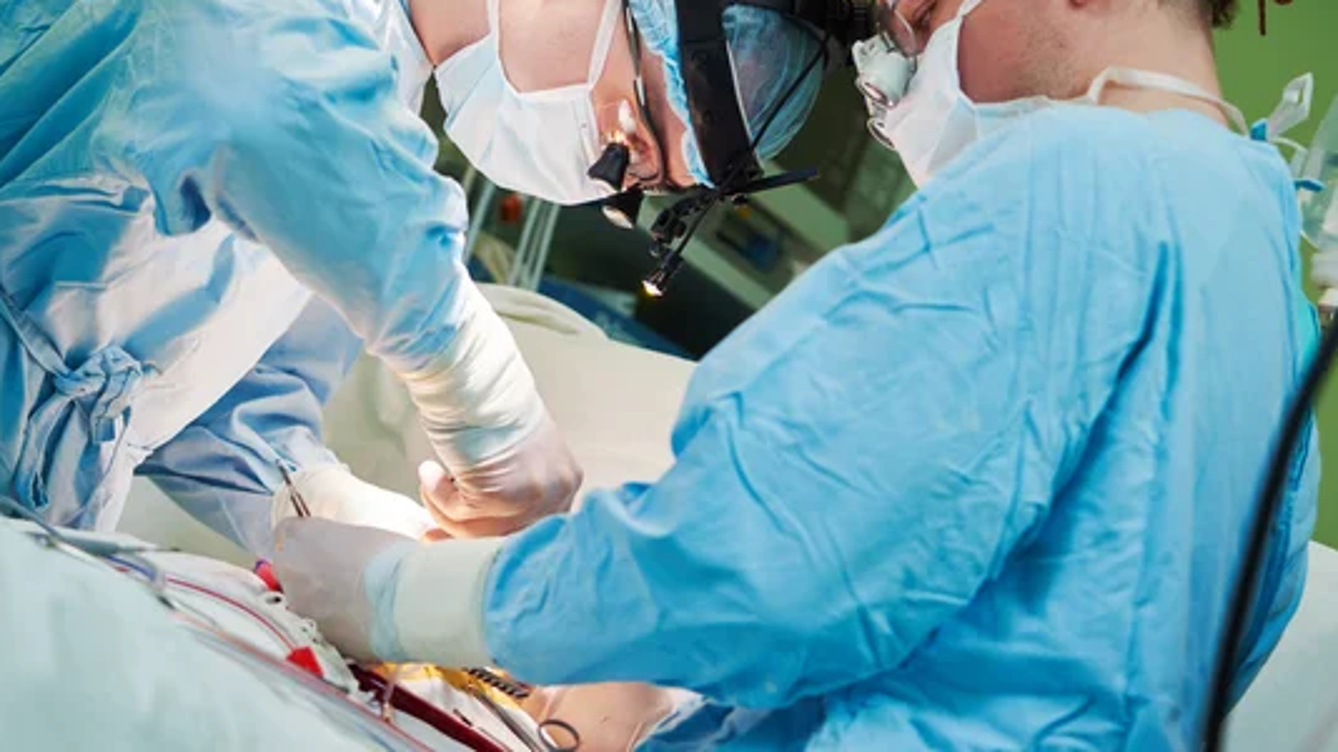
Prompt: Please report the distance between the lens and the white face mask at [935, 76]. Report lengths in meters. A rough figure will do. Format: JSON
Response: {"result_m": 1.4}

